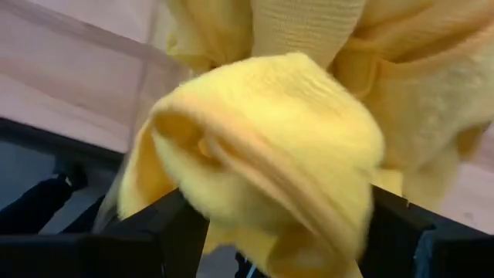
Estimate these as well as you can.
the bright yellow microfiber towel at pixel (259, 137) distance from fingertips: 4.5 cm
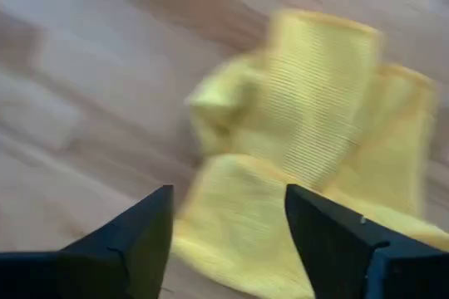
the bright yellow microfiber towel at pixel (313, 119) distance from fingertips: 9.4 cm
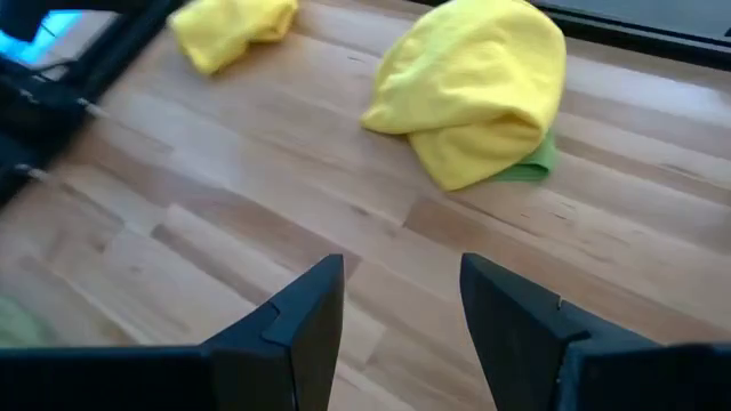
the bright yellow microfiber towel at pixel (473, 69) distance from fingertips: 26.4 cm
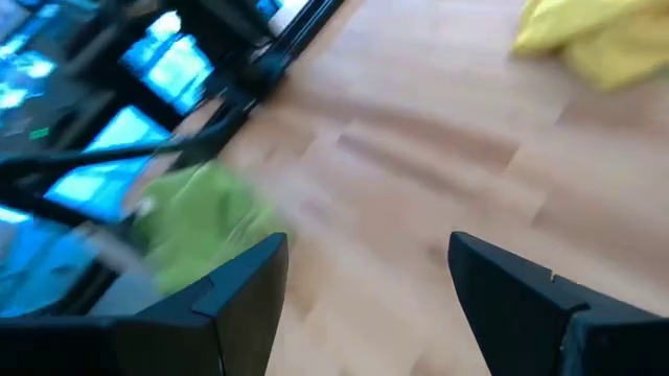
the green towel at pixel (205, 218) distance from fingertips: 35.5 cm
